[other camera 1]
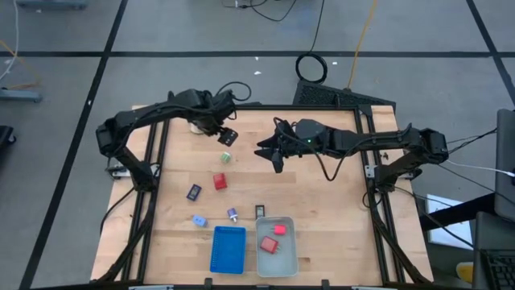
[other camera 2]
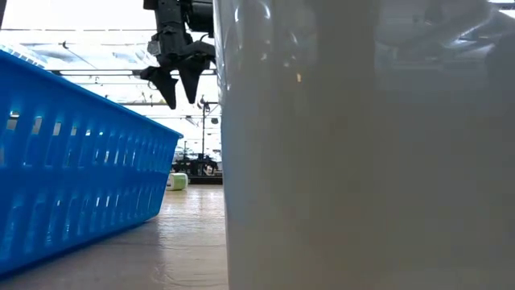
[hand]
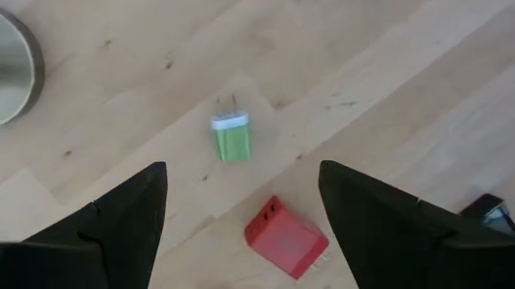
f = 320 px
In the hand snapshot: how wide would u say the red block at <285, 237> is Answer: about 6.0 cm
